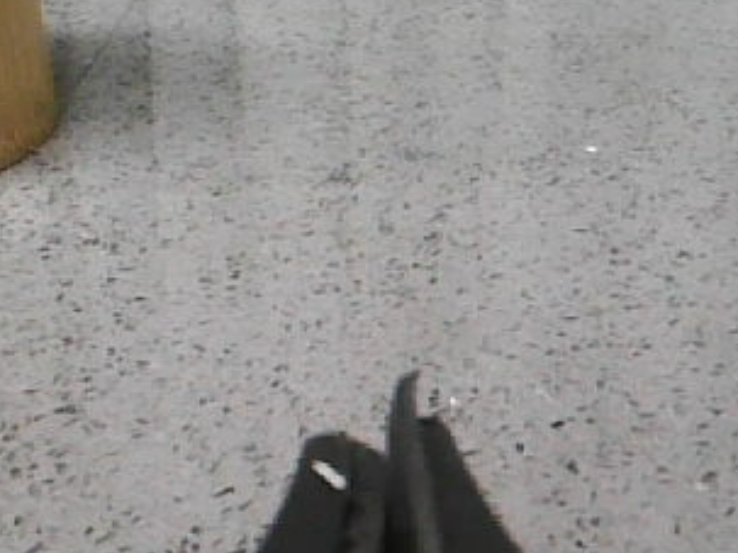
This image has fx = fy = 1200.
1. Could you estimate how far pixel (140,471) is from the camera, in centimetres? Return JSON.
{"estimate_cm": 21.7}
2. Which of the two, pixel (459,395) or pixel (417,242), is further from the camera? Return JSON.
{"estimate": "pixel (417,242)"}
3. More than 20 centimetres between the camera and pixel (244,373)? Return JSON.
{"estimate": true}
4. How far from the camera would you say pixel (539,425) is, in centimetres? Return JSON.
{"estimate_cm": 22.5}
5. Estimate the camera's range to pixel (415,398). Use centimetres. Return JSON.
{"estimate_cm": 22.3}
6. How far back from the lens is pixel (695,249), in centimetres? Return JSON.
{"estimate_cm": 27.3}
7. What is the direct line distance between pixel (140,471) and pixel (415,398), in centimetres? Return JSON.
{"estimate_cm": 5.1}
